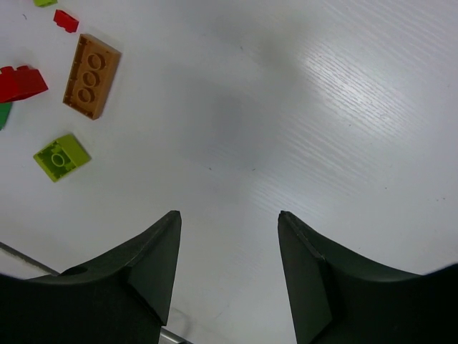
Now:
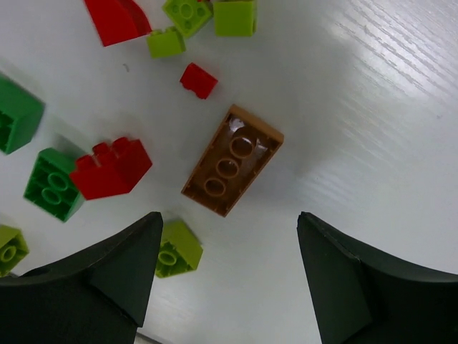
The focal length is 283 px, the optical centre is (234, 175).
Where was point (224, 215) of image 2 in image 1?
[92, 117]
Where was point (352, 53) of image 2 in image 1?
out of view
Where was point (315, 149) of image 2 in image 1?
[143, 63]
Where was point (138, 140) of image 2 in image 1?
[37, 70]
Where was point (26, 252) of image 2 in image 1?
out of view
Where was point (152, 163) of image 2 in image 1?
[47, 88]
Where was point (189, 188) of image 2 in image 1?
[67, 97]
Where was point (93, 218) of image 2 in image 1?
[11, 143]
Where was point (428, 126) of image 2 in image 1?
[200, 39]
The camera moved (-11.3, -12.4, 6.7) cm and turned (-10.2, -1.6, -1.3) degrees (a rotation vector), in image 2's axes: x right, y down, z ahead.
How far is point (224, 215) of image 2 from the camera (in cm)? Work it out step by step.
Match in image 1: (92, 117)
Lens distortion: small
With the camera's turn undone = (92, 117) rotated by (10.2, 1.6, 1.3) degrees = (96, 60)
Disparity in y = 60 − 215 = -155 px
Pixels from centre = 60 − 175 = -115 px
Depth = (focal length × move down − pixels from centre × move ahead) / disparity = (283 × (-12.4) − (-115) × 6.7) / (-155) = (-3509.2 − (-770.5)) / (-155) = -2738.7 / (-155) = 17.7 cm
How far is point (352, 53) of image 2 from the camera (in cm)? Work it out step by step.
Match in image 1: out of view, so can't triangulate
Estimated depth ≈ 12.5 cm
